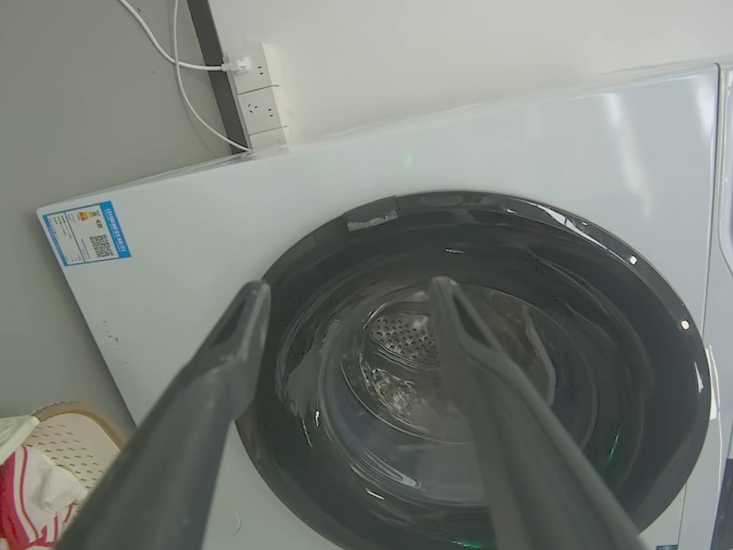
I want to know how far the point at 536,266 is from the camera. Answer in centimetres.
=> About 37.2 centimetres from the camera.
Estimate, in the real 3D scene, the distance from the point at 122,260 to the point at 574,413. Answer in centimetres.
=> About 56.0 centimetres.
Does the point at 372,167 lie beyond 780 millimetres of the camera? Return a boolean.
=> false
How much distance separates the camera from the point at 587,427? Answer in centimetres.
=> Estimated at 43.9 centimetres.
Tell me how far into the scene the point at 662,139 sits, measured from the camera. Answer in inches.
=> Close to 13.6 inches.
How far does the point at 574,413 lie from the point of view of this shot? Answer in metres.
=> 0.448 metres.
